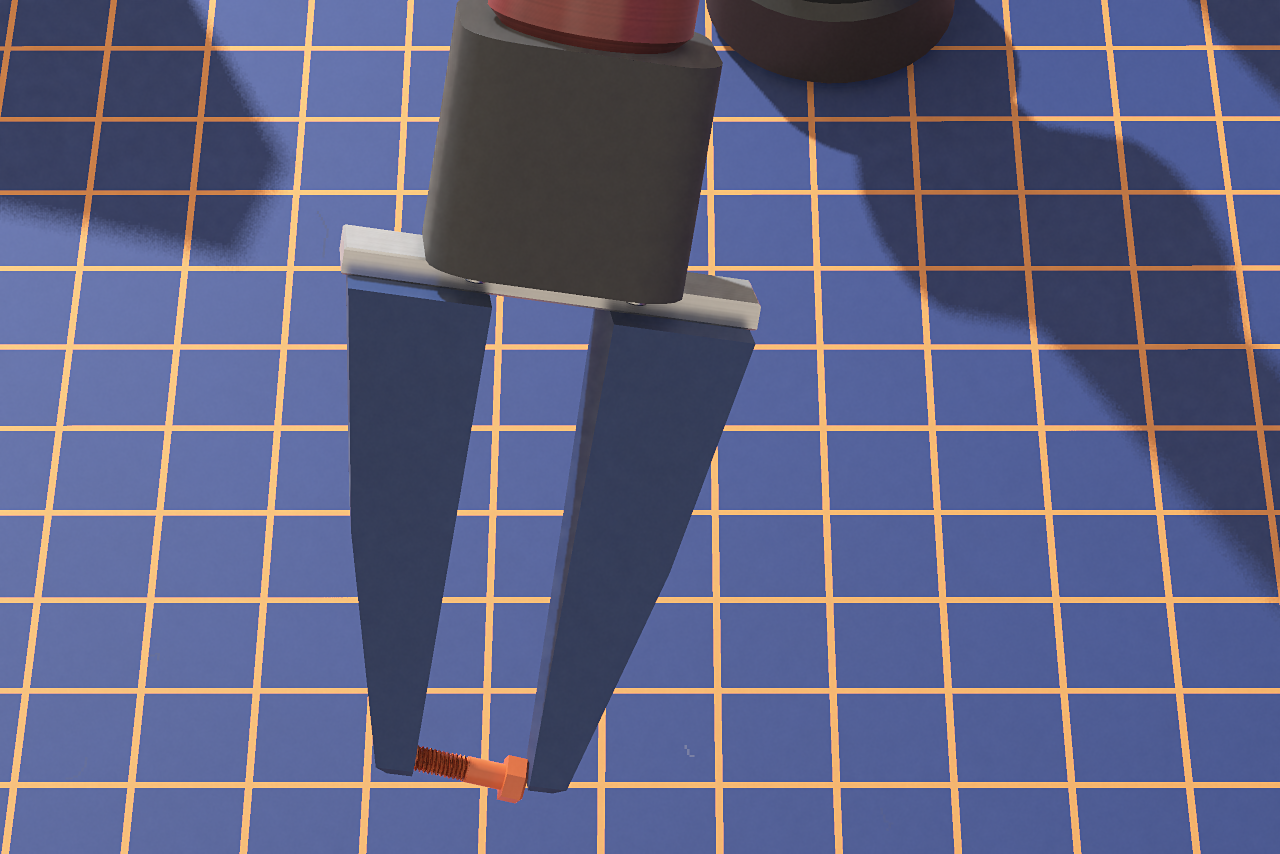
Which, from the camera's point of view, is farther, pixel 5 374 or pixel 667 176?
pixel 5 374

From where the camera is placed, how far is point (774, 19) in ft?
4.147

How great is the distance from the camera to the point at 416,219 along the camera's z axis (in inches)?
49.00

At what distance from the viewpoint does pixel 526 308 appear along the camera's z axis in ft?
4.002

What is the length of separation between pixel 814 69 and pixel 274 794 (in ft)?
1.046

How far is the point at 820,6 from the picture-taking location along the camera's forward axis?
1.258 meters

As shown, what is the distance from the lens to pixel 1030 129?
1270 mm

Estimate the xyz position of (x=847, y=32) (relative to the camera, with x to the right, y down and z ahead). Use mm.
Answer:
(66, -125, 1261)

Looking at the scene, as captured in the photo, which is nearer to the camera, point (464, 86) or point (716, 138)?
point (464, 86)

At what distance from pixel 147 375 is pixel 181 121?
10.9 cm

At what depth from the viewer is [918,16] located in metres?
1.270

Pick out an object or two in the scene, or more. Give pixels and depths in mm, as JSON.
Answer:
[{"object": "bolt", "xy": [477, 771], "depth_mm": 877}]

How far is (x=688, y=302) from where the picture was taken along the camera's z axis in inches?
33.17

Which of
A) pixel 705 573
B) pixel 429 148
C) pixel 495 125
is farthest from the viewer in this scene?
pixel 429 148

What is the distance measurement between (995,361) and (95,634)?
284mm

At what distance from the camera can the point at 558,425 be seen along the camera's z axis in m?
1.189

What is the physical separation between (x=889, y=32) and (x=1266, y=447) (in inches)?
7.45

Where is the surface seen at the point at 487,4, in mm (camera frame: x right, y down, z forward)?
(-33, -90, 848)
